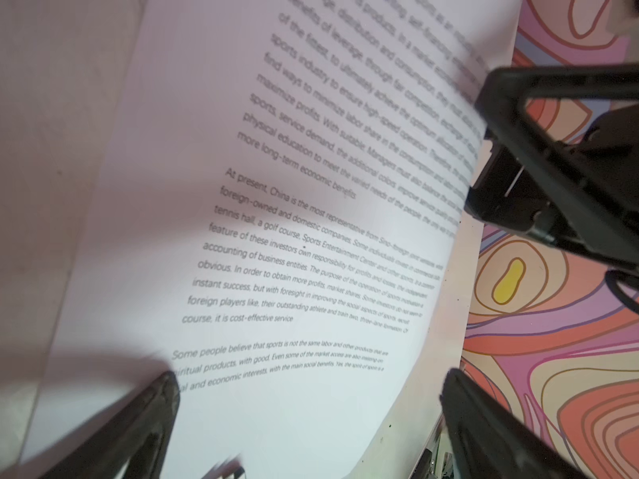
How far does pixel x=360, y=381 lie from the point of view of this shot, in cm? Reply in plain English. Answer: Looking through the camera, pixel x=360, y=381 is about 19.9 cm away.
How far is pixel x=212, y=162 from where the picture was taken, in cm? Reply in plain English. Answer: Along the camera's viewing axis, pixel x=212, y=162 is 8.9 cm out.
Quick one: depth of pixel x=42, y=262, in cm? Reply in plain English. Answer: The range from the camera to pixel x=42, y=262 is 6.4 cm.
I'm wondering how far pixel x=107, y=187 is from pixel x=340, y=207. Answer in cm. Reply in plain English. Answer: Measured point to point, pixel x=340, y=207 and pixel x=107, y=187 are 9.2 cm apart.
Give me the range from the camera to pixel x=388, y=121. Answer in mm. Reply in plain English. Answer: Measured from the camera, pixel x=388, y=121 is 127 mm away.
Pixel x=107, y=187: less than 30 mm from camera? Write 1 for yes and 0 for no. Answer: 0
